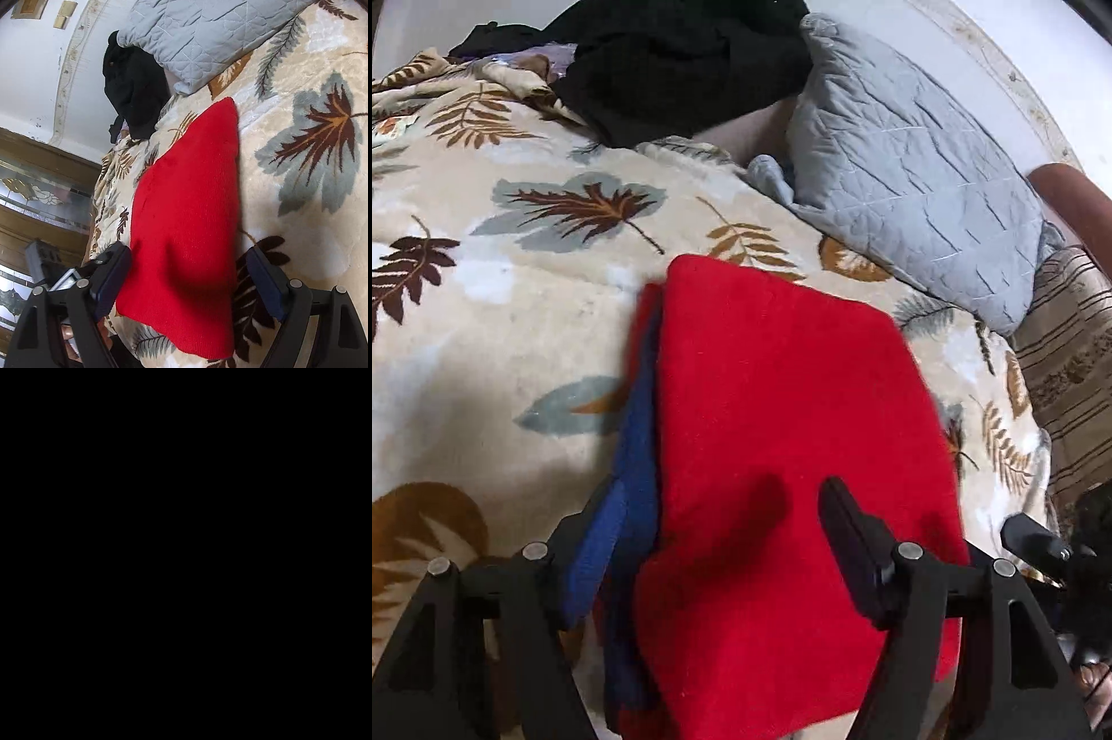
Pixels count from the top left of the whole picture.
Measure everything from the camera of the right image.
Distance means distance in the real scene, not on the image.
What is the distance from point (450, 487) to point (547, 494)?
0.045 meters

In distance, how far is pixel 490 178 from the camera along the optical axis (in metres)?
0.206

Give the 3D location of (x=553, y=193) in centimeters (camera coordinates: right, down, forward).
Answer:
(-14.9, -14.6, 22.6)

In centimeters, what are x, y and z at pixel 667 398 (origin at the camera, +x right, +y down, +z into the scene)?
(-3.1, 1.2, 14.3)

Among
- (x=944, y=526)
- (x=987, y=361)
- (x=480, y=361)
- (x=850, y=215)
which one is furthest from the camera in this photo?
(x=987, y=361)

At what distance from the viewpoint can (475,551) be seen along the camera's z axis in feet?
0.305

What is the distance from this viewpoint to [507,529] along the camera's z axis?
106mm

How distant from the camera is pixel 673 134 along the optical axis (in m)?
0.363

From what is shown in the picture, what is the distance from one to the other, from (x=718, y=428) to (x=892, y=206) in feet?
1.157

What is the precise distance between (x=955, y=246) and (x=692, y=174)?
1.170 feet

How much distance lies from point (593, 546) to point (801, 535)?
81 millimetres

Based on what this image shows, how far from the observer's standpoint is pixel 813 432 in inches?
6.41

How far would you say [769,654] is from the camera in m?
0.092

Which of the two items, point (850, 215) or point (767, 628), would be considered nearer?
point (767, 628)

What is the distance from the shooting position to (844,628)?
4.16 inches

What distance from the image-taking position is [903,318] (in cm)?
38.4

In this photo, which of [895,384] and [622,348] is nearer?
[622,348]

